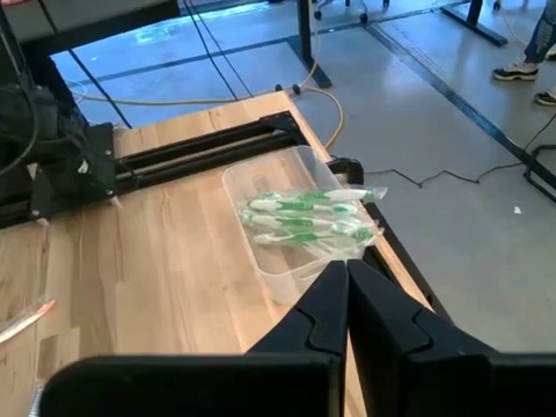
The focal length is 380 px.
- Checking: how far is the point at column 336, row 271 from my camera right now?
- 9 cm
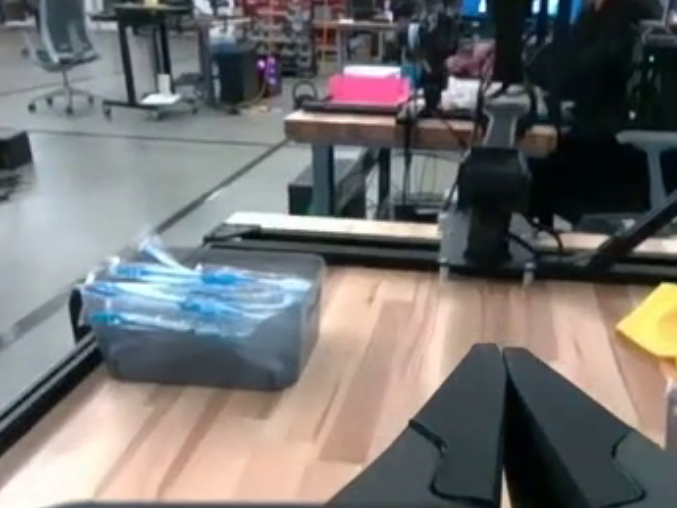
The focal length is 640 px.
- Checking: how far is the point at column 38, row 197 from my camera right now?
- 420 cm
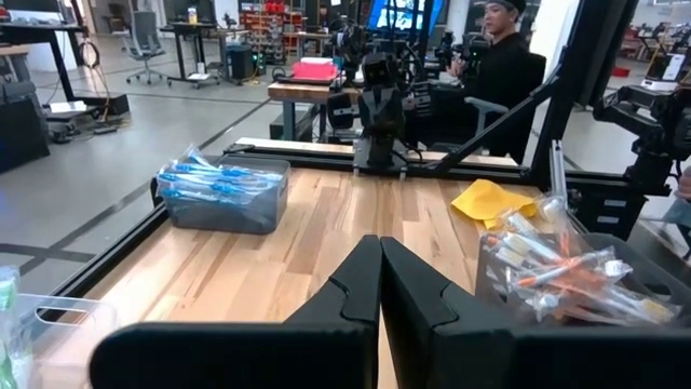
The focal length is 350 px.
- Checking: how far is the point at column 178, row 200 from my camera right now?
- 56 cm
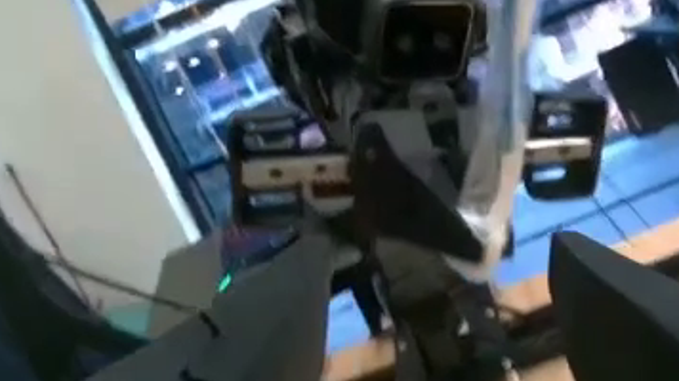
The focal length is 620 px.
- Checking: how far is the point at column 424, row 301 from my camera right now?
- 60 cm
